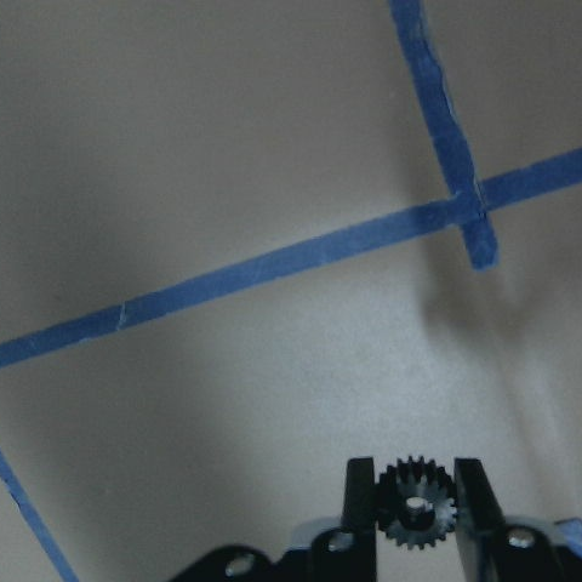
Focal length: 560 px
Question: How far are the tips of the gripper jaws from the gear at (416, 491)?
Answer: 1.8 cm.

